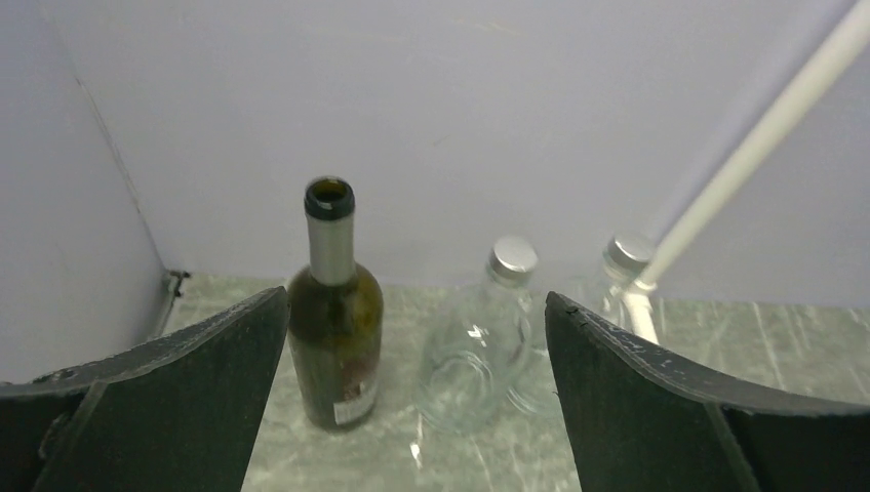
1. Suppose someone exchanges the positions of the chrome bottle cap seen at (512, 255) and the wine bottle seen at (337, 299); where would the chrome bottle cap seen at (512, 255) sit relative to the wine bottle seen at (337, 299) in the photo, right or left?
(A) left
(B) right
A
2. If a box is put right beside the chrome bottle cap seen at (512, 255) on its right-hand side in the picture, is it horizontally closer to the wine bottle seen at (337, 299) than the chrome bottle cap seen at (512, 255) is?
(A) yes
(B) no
B
